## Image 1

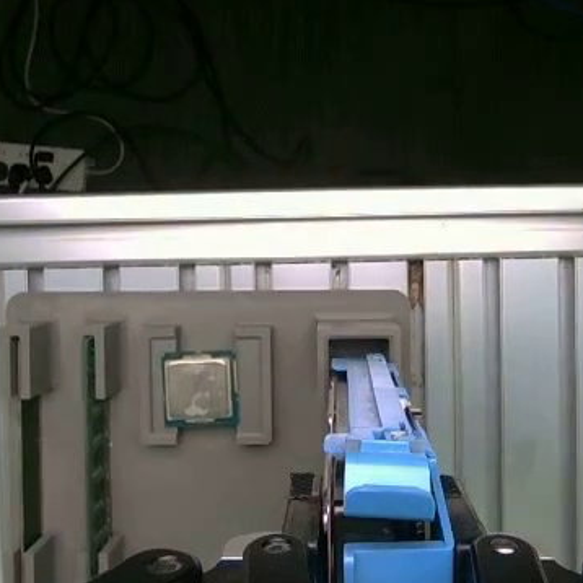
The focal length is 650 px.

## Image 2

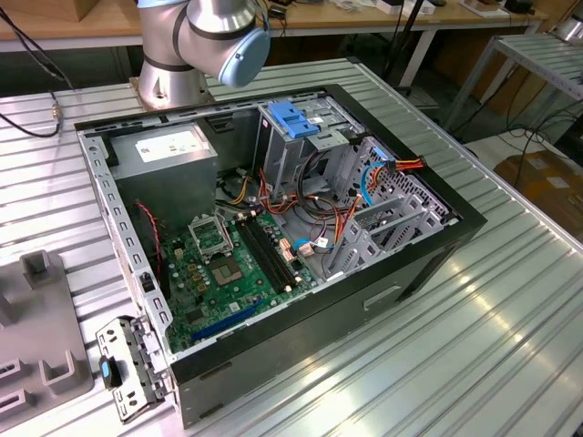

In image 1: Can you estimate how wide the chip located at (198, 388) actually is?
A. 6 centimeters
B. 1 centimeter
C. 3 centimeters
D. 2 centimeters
C. 3 centimeters
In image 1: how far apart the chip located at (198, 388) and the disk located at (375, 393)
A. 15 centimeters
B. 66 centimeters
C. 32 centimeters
A. 15 centimeters
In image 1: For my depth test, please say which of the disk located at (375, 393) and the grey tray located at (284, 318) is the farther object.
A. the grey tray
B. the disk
A. the grey tray
